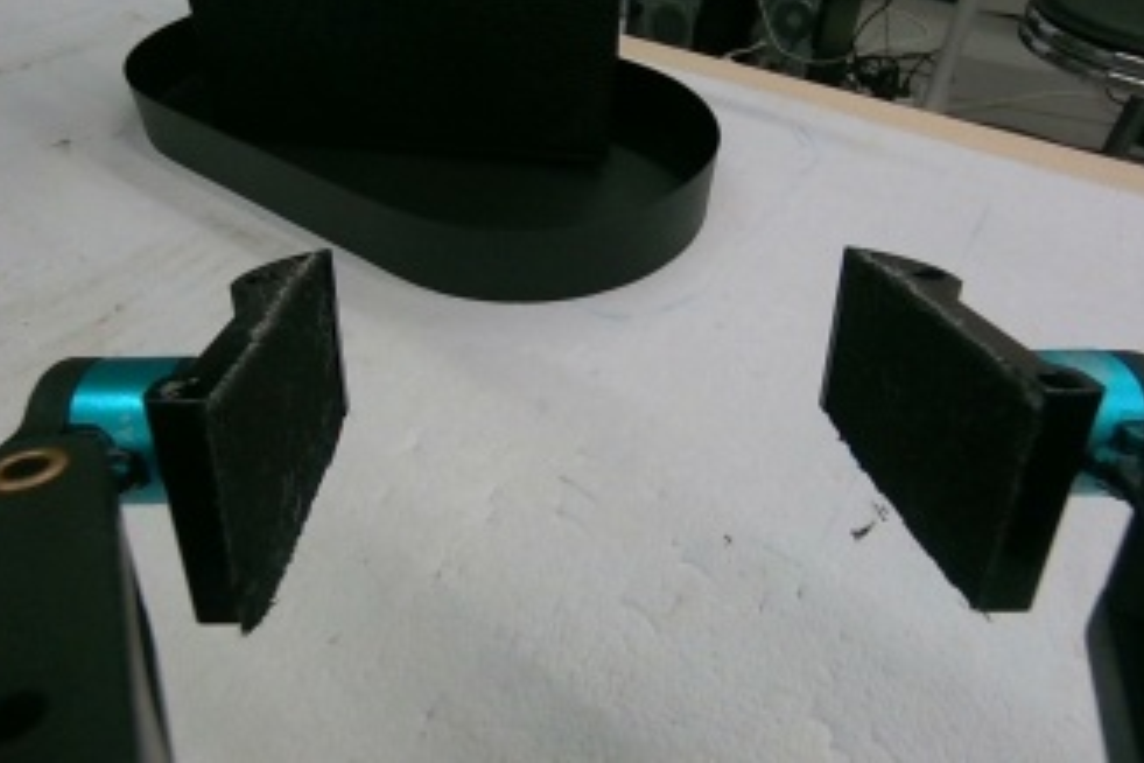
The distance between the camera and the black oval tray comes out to 327 mm.
